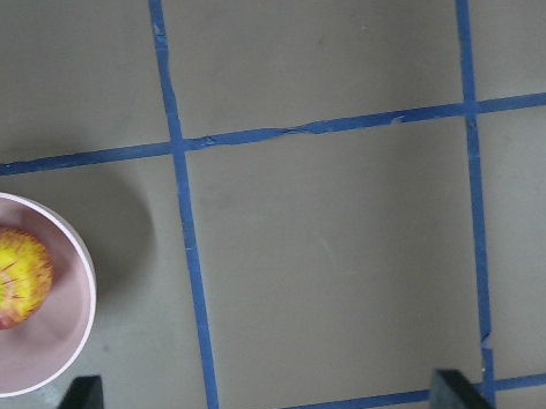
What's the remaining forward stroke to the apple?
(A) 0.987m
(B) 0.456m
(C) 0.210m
C
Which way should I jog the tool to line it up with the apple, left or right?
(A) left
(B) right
A
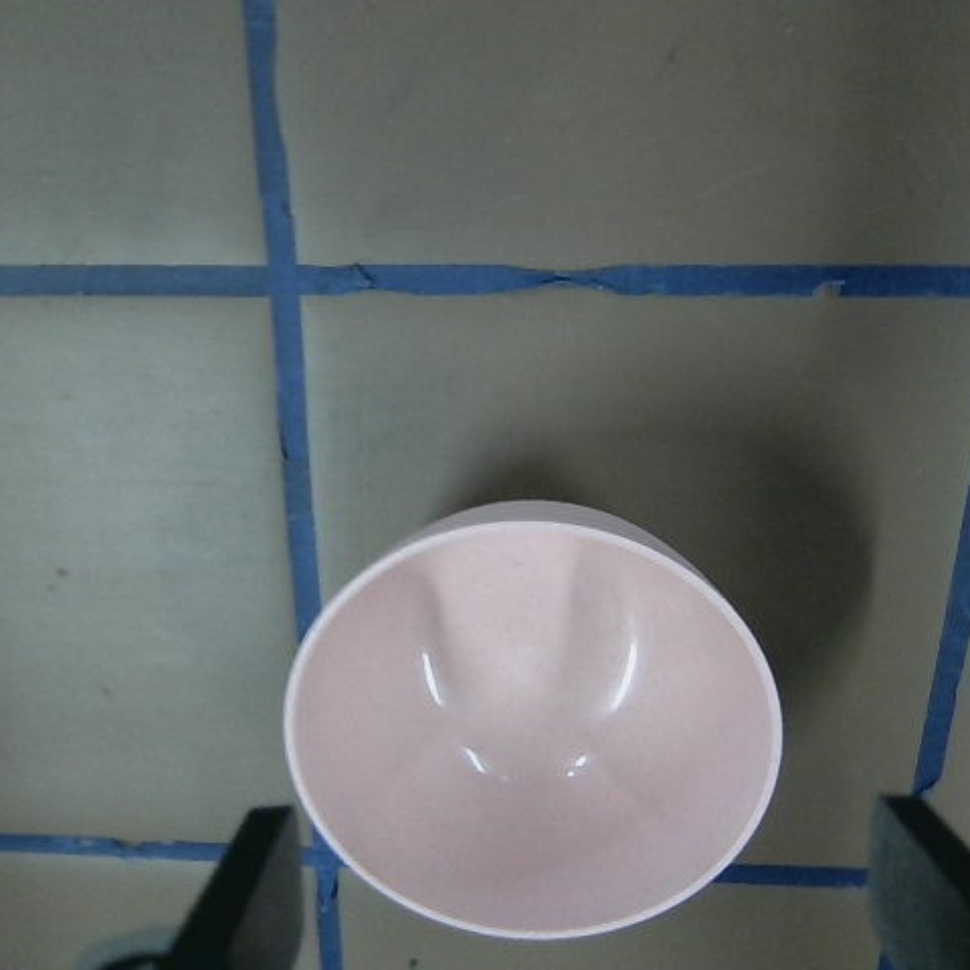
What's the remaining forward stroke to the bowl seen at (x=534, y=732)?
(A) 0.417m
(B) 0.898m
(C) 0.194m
C
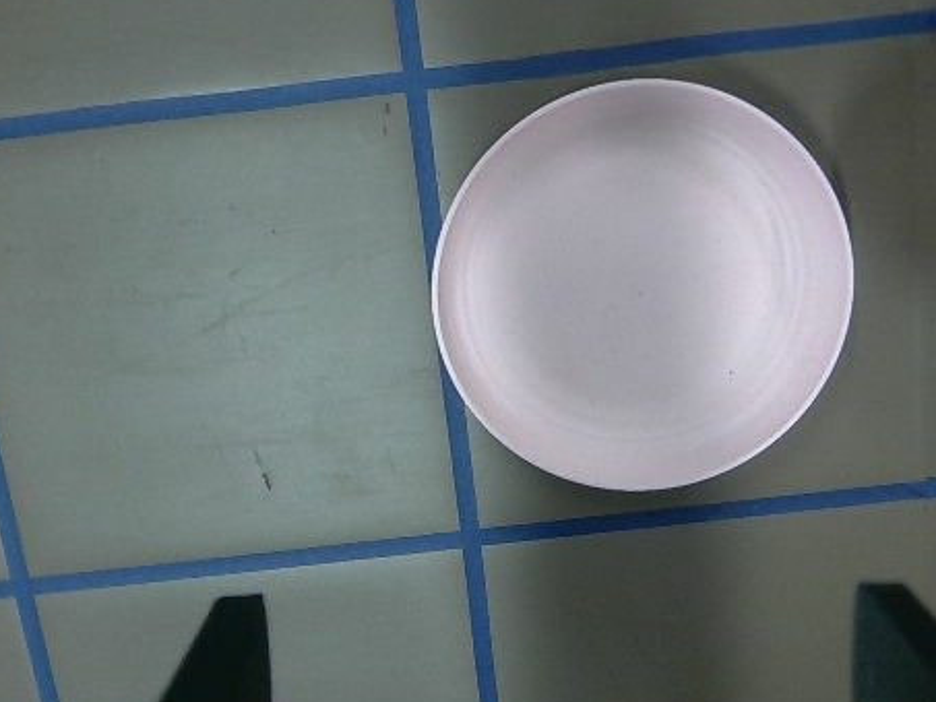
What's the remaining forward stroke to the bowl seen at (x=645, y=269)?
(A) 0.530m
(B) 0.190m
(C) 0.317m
C
